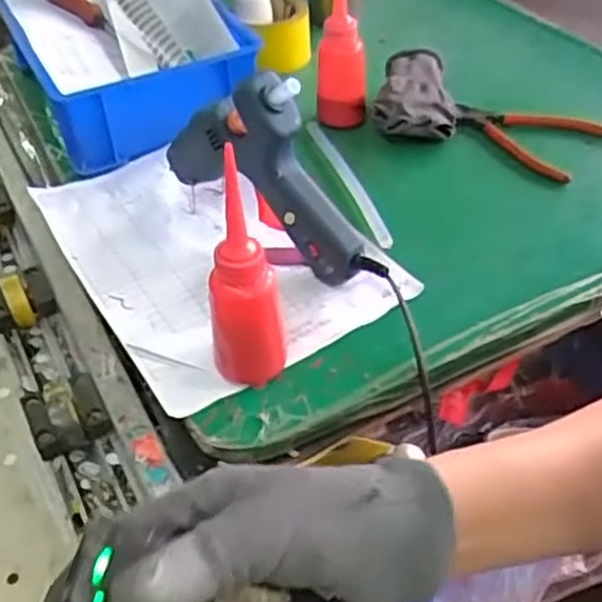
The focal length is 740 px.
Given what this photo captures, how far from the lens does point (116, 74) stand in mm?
752

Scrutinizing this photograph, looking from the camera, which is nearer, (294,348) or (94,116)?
(294,348)

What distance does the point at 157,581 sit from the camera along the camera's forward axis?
0.257m

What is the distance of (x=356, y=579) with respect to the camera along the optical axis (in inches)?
11.50

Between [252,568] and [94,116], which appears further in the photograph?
[94,116]

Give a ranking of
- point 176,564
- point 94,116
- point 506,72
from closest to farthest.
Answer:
point 176,564, point 94,116, point 506,72

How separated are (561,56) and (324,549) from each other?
70.9 centimetres

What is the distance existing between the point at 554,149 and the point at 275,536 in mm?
531

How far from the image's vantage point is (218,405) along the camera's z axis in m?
0.487

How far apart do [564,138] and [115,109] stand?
16.55 inches

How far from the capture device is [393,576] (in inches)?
11.80

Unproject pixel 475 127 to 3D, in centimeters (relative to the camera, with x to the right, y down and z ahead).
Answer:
(17.1, -17.0, 72.3)

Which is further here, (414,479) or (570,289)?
(570,289)

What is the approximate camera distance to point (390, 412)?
0.509 metres

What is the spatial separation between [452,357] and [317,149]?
11.31 inches

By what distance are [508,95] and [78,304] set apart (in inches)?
21.17

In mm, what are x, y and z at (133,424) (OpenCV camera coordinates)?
(-112, 82, 499)

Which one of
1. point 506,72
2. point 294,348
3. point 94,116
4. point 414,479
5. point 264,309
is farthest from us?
point 506,72

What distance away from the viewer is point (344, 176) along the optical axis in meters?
0.678

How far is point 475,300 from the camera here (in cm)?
54.0

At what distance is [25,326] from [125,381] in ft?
0.572

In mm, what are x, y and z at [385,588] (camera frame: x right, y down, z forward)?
(34, 116, 299)

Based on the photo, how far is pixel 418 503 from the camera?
0.303 m
